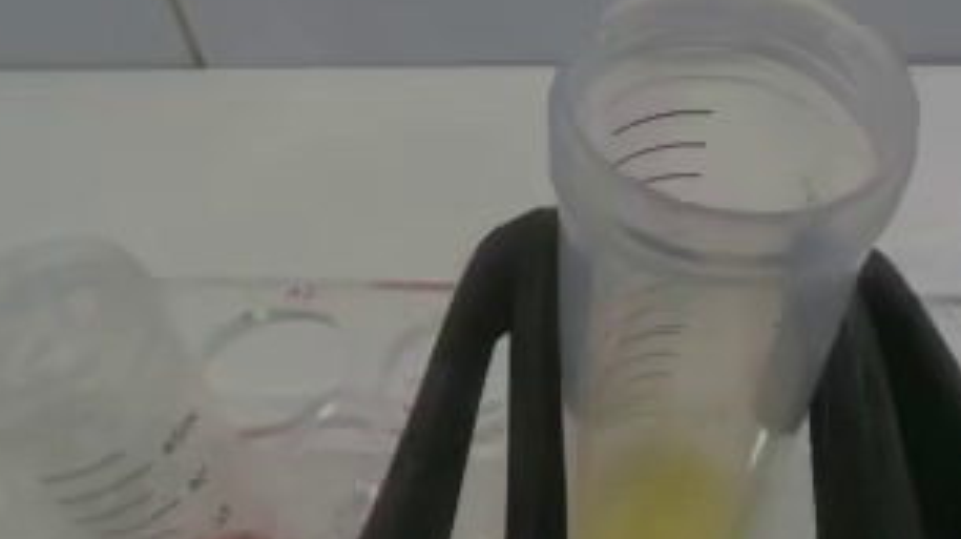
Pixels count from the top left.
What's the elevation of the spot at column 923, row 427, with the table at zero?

It's 134 millimeters up.

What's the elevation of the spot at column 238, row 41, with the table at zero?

Its height is 16 millimeters.

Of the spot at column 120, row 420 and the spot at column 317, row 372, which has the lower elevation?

The spot at column 317, row 372 is lower.

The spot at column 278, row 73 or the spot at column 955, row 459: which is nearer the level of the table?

It's the spot at column 278, row 73.

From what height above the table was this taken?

It's 214 millimeters up.

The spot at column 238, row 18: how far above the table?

It's 26 millimeters up.

